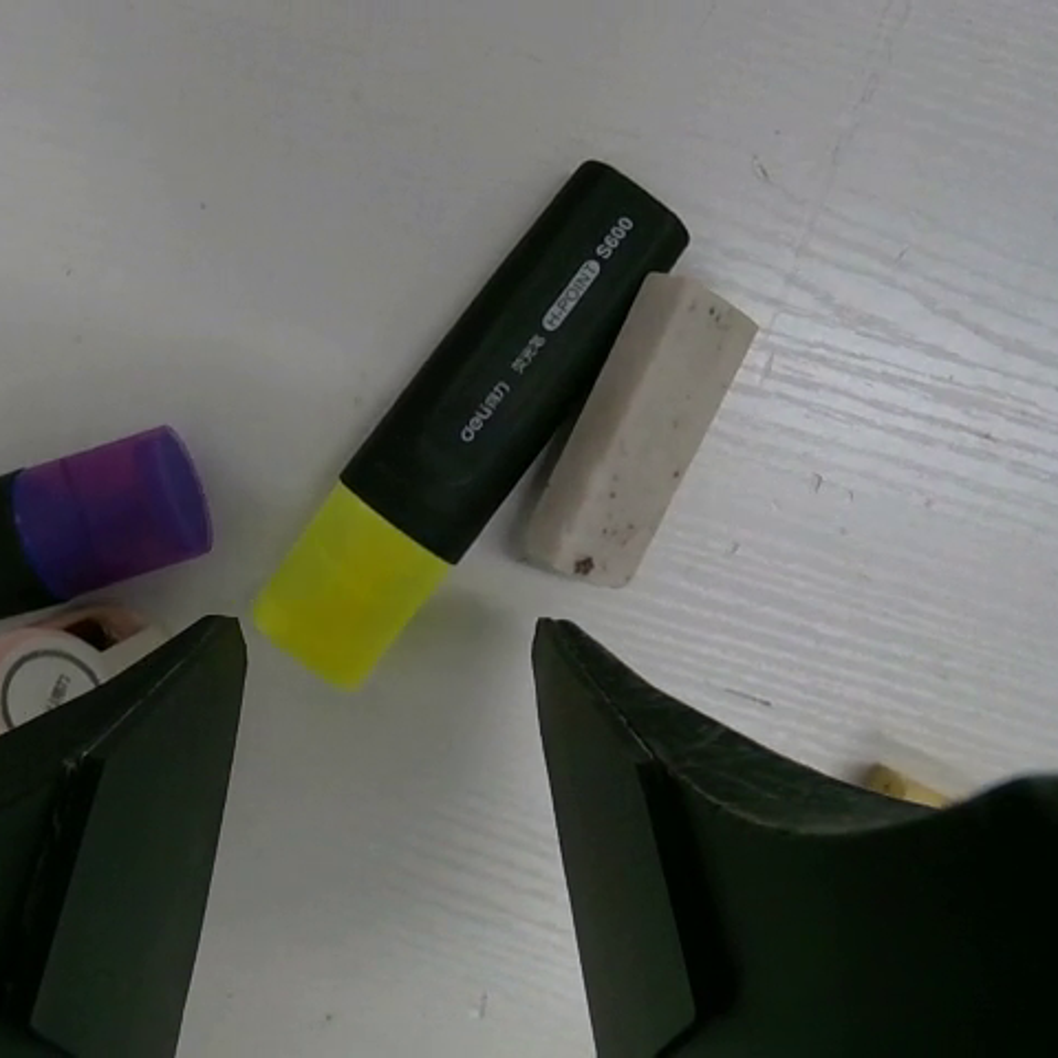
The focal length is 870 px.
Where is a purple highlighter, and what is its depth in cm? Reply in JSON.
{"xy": [47, 534], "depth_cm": 16.2}
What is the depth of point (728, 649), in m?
0.168
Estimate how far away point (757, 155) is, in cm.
15.5
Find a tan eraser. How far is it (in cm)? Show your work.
Position in the image: (684, 342)
Endpoints: (567, 574), (709, 290)
Size in pixels = sqrt((709 - 567)^2 + (574 - 290)^2) = 318 px
True size ≈ 5.4 cm
Distance from the camera = focal length * true size / size in pixels = 870 * 5.4 / 318 = 14.8 cm
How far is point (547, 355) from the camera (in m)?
0.151
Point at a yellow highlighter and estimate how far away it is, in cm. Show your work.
Position in the image: (523, 358)
Endpoints: (293, 655), (647, 194)
Size in pixels = sqrt((647 - 293)^2 + (655 - 194)^2) = 581 px
True size ≈ 10.3 cm
Distance from the camera = focal length * true size / size in pixels = 870 * 10.3 / 581 = 15.4 cm
